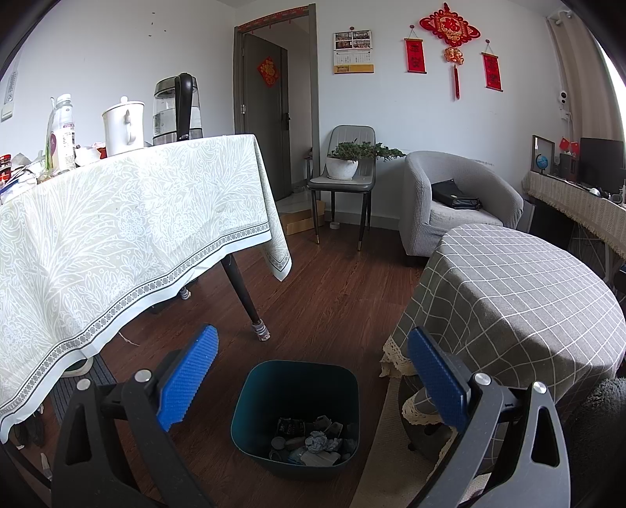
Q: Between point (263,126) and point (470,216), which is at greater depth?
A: point (263,126)
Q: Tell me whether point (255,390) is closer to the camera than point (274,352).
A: yes
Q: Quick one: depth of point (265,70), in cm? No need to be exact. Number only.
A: 203
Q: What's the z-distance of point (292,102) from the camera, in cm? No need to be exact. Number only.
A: 254
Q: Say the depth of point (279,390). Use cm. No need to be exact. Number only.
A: 51
